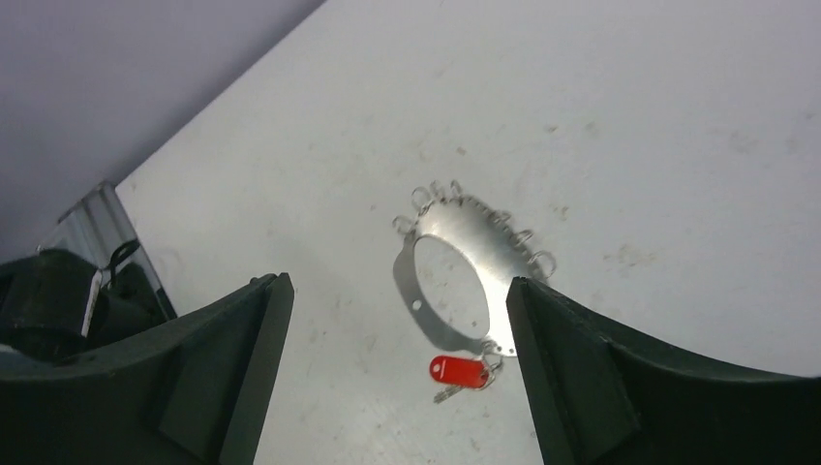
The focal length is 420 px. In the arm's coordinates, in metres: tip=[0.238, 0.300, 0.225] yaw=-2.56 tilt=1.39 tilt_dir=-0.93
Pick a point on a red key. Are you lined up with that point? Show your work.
Red key: at (463, 372)
Going straight down, the gripper lands at: (492, 384)
Offset right in the picture: about -0.022 m
Offset up in the picture: about 0.011 m
Picture right, in the arm's axes = (cos(yaw), sin(yaw)) = (cos(-2.56), sin(-2.56)) = (-0.836, -0.549)
Picture up, in the arm's axes = (-sin(yaw), cos(yaw)) = (0.549, -0.836)
Move = offset right * picture right + offset up * picture up = -0.022 * (-0.836, -0.549) + 0.011 * (0.549, -0.836) = (0.024, 0.003) m
New position = tip + move = (0.238, 0.300) + (0.024, 0.003) = (0.262, 0.303) m
Distance to move = sqrt(0.024^2 + 0.003^2) = 0.024 m
Lined up (within 0.02 m)? 0.024 >= 0.02, so no
